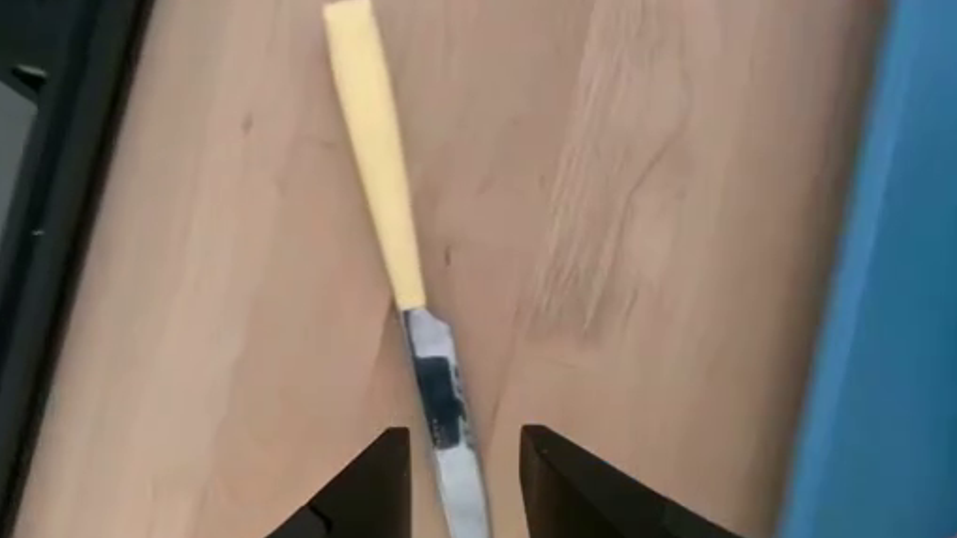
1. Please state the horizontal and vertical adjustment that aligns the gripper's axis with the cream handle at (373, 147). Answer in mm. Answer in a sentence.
The alignment correction needed for the cream handle at (373, 147) in the gripper's own frame is 21 mm to the left and 46 mm up.
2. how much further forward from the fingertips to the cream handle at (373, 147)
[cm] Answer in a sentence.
For the fingertips to be even with the cream handle at (373, 147), the arm must advance 12.8 cm.
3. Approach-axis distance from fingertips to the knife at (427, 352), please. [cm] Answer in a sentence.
Moving straight along its axis, the tool tip reaches the level of the knife at (427, 352) after 10.4 cm.
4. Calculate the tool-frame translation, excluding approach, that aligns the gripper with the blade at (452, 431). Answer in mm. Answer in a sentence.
The sideways and vertical offset from the gripper's axis to the blade at (452, 431) is 6 mm to the right and 47 mm down.
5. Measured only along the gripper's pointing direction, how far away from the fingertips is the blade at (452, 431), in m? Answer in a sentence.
The remaining forward travel before the fingers are even with the blade at (452, 431) is 0.094 m.
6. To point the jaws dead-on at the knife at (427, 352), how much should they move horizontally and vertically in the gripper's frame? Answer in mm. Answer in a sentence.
The sideways and vertical offset from the gripper's axis to the knife at (427, 352) is 2 mm to the left and 22 mm down.
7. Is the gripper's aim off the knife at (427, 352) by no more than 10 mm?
no
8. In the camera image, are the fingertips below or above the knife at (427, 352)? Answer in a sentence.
The fingertips appear below the knife at (427, 352) in the camera image.
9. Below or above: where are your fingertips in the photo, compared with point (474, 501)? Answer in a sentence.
In the photo, the fingertips are above point (474, 501).
